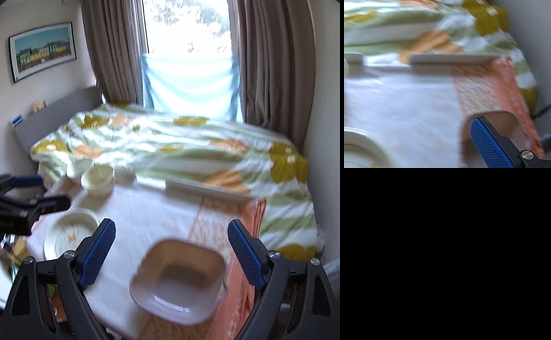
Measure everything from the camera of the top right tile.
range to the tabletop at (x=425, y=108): 38.5 cm
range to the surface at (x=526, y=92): 73.7 cm
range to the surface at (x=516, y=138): 35.7 cm
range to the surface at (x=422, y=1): 94.4 cm
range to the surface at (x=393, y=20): 68.6 cm
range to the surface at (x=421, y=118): 36.9 cm
